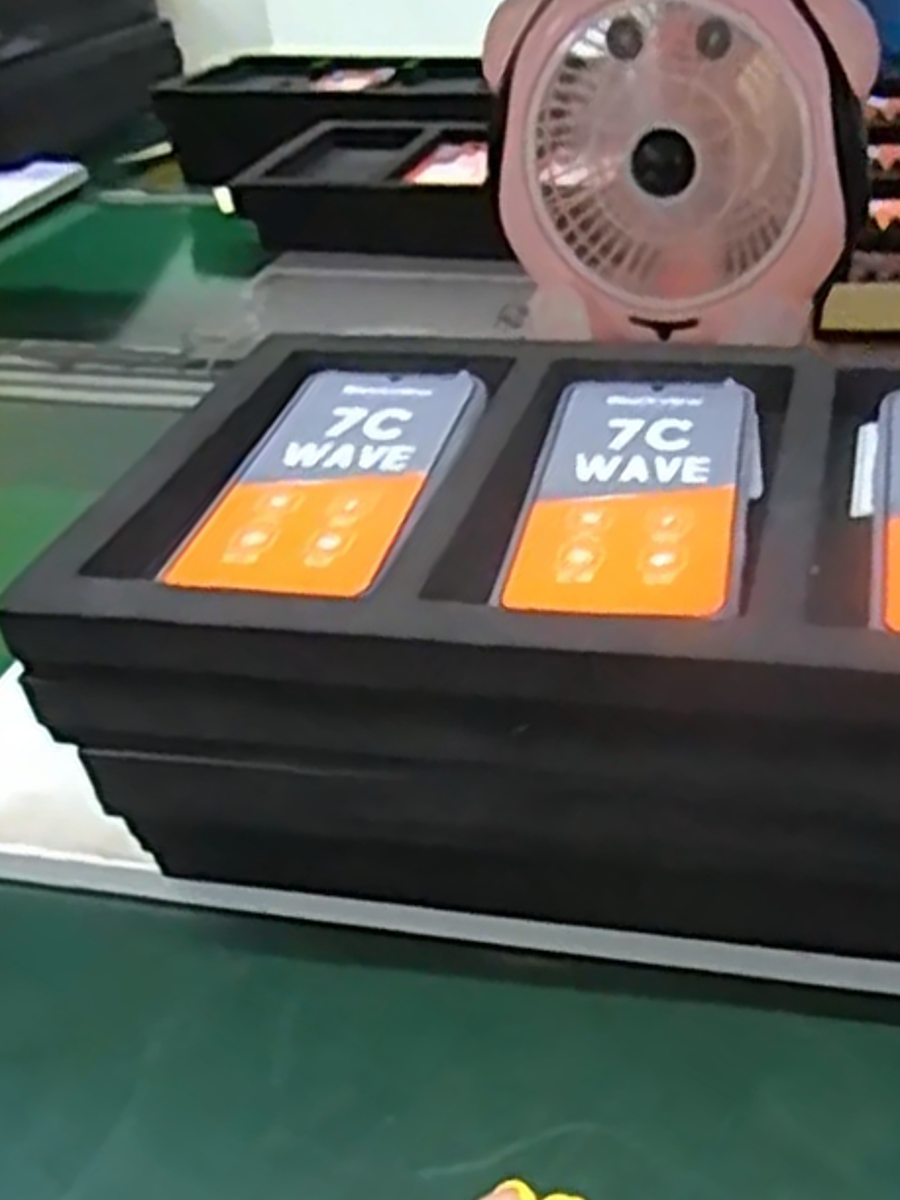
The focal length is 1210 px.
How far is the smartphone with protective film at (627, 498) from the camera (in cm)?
43.0
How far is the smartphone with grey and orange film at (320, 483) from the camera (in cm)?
44.4
